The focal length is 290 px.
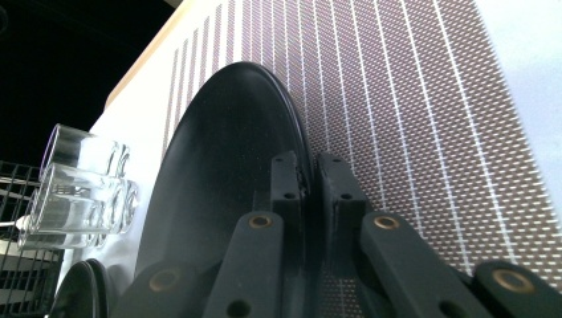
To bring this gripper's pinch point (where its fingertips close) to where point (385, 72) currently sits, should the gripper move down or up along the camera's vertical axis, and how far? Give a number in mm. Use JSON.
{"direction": "up", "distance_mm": 48}

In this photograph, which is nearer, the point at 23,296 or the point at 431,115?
the point at 431,115

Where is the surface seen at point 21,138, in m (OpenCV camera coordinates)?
(-1.050, -0.080, 1.162)

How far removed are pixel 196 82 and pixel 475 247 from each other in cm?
26.5

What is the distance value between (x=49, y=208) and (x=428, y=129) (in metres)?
0.324

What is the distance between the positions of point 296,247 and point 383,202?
0.058 metres

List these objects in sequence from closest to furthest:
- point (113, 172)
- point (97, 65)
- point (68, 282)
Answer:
point (68, 282) → point (113, 172) → point (97, 65)

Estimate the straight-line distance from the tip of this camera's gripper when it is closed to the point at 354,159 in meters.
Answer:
0.038

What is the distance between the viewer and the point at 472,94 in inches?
4.26

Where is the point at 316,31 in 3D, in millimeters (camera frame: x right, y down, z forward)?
(22, -80, 180)

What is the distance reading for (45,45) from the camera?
4.250ft

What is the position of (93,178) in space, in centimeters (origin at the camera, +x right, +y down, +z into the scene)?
(-20.0, 2.2, 30.6)

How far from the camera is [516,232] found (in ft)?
0.295

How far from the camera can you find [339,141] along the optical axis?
0.481ft

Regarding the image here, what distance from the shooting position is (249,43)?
23.4 centimetres

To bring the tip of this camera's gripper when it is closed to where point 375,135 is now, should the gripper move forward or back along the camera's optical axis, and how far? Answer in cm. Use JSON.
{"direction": "forward", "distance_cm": 2.1}

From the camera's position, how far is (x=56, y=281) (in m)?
0.434

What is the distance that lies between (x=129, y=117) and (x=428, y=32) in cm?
42.9

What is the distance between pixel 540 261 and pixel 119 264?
0.361 metres

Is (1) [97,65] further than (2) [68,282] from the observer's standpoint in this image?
Yes

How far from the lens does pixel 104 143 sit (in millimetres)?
379

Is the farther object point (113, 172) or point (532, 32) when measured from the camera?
point (113, 172)

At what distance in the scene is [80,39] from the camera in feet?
4.506

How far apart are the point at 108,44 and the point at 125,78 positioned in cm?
105.5

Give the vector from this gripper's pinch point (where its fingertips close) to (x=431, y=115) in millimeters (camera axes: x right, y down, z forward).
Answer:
(53, -24, 5)

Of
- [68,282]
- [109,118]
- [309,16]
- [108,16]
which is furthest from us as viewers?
[108,16]

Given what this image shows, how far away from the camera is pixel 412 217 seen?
11.3 cm
